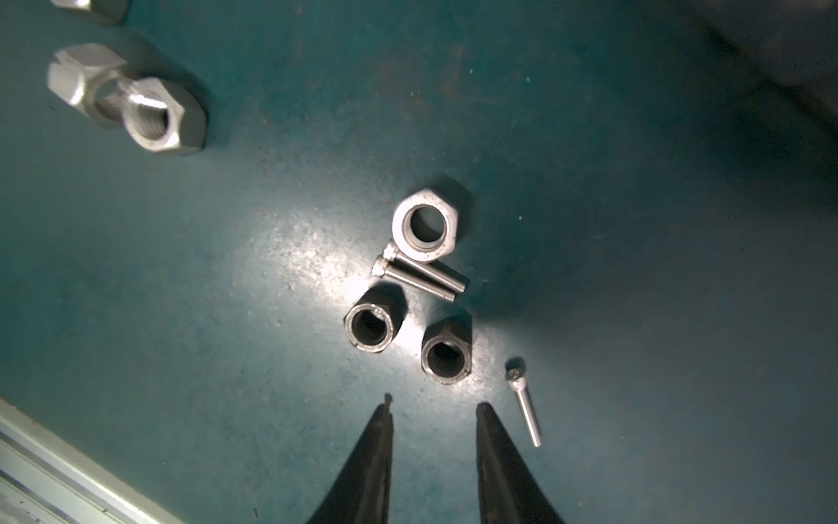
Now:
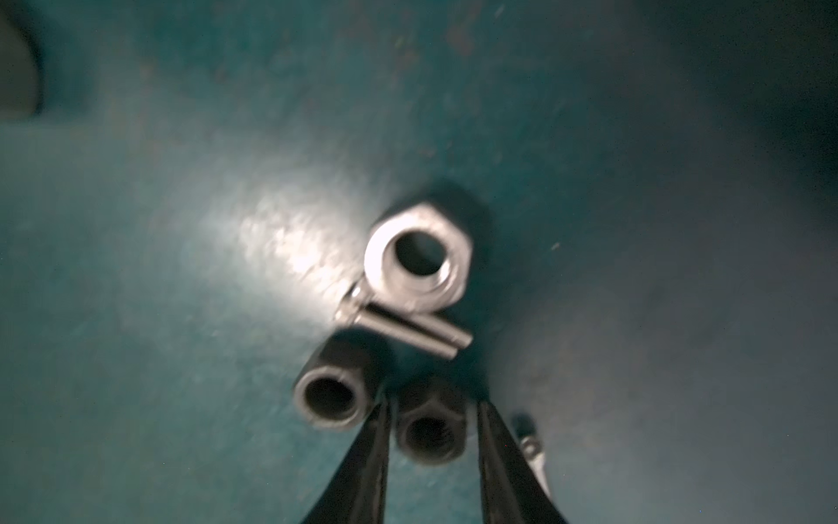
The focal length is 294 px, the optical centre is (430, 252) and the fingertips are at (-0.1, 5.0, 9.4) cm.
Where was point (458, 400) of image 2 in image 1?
[465, 333]
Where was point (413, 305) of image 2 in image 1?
[423, 257]
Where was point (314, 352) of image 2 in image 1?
[357, 298]
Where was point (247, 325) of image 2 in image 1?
[313, 282]
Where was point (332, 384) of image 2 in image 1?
[370, 318]
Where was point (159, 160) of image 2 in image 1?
[267, 173]
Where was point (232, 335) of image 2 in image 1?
[303, 289]
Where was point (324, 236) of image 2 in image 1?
[365, 218]
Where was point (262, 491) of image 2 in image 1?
[316, 417]
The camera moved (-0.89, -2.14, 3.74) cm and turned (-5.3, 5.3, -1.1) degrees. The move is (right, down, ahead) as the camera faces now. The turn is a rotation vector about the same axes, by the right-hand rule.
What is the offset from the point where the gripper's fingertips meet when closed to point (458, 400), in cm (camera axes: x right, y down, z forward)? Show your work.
Match in image 1: (465, 333)
Lens distortion: small
Without the rotation = (465, 333) rotated by (5.3, -5.3, 1.1) degrees = (436, 304)
Disparity in y = 304 - 400 = -96 px
Pixels from centre = 304 - 252 = 52 px
Depth = (focal length × move down - pixels from centre × move ahead) / disparity = (294 × (-2.14) - 52 × 3.74) / (-96) = (-629.16 - 194.48) / (-96) = -823.64 / (-96) = 8.6 cm
Right of the camera ≈ 0.8 cm
Down from the camera ≈ 4.0 cm
From the fingertips = (right, down, depth) - fingertips = (0.8, 4.0, 8.6) - (-0.1, 5.0, 9.4) = (0.9, -1.0, -0.8) cm
Between the fingers? maybe
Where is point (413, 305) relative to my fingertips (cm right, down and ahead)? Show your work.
Match in image 1: (423, 257)
Lens distortion: small
Without the rotation = (423, 257) rotated by (5.3, -5.3, 1.1) degrees = (396, 229)
Disparity in y = 229 - 305 = -76 px
Pixels from centre = 229 - 252 = -23 px
Depth = (focal length × move down - pixels from centre × move ahead) / disparity = (294 × (-2.14) - (-23) × 3.74) / (-76) = (-629.16 - (-86.02)) / (-76) = -543.14 / (-76) = 7.1 cm
Right of the camera = (x - centre x) × depth / focal length = (413 - 430) × 7.1 / 294 = -0.4 cm
Down from the camera = (y - centre y) × depth / focal length = (305 - 252) × 7.1 / 294 = 1.3 cm
From the fingertips = (right, down, depth) - fingertips = (-0.4, 1.3, 7.1) - (-0.1, 5.0, 9.4) = (-0.3, -3.7, -2.3) cm
Between the fingers? no
